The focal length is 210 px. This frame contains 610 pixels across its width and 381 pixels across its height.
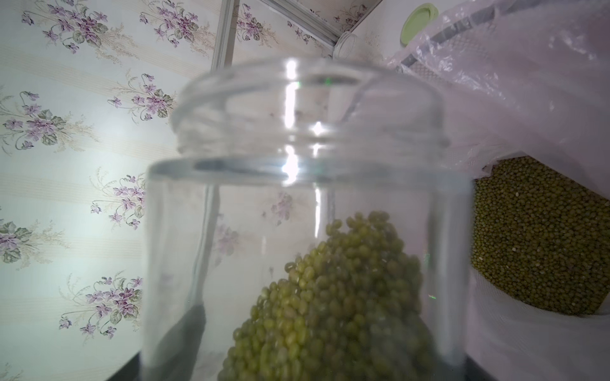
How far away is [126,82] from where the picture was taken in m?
0.519

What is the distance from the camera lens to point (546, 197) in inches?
10.04

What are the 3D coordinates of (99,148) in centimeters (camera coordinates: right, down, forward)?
(-45.3, -8.2, 48.2)

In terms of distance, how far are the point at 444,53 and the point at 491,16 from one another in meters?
0.030

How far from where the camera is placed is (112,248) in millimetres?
468

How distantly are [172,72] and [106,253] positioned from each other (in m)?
0.442

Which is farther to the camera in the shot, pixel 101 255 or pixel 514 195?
pixel 101 255

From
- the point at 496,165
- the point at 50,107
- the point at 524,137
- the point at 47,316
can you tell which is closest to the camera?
the point at 524,137

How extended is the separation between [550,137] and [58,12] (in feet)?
2.804

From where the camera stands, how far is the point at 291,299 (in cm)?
8.7

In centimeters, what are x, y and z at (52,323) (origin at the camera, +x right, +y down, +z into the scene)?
(-46.9, 24.0, 40.3)

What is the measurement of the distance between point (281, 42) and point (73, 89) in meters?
0.577

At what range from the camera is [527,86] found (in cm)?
14.9

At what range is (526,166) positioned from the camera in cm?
27.6

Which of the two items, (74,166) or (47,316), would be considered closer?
(47,316)

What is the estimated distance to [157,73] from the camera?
0.552 m

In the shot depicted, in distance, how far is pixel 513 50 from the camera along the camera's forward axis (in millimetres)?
136

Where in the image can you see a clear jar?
[307, 197]
